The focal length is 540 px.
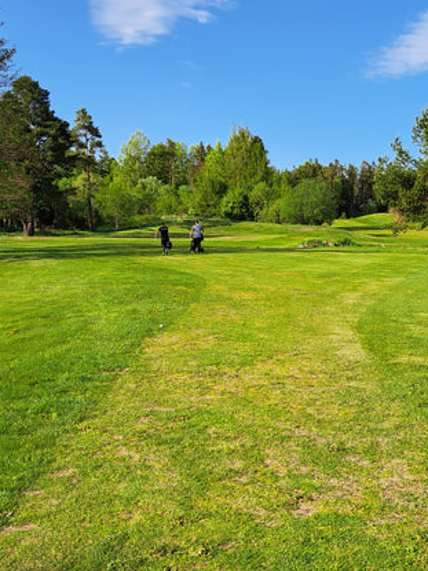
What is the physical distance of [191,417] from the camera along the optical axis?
24.8 feet

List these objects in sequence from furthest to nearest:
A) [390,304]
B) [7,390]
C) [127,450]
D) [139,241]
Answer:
1. [139,241]
2. [390,304]
3. [7,390]
4. [127,450]

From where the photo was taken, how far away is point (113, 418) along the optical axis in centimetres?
772

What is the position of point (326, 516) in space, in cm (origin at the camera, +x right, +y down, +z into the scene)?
(107, 219, 497)

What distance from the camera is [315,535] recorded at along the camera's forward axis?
4.68 meters

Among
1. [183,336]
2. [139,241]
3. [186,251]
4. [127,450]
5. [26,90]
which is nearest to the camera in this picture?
[127,450]

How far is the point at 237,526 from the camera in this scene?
4.89 meters

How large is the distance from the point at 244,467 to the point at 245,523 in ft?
3.67

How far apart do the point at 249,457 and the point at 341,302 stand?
34.3 feet

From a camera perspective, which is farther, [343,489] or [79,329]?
[79,329]

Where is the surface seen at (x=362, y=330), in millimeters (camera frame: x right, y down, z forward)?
(3465, 1070, 12342)

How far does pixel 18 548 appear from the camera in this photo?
484 cm

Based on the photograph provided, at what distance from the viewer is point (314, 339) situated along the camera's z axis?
38.6 feet

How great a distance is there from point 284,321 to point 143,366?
4618 millimetres

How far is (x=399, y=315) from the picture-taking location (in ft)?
45.1

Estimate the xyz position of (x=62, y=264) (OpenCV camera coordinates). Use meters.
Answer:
(-7.51, -0.98, 27.31)

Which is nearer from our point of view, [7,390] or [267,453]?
[267,453]

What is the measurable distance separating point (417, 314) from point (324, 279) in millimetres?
7171

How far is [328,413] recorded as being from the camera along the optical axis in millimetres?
7511

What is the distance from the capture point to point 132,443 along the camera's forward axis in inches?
269

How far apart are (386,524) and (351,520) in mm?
311

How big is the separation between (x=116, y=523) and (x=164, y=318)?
361 inches
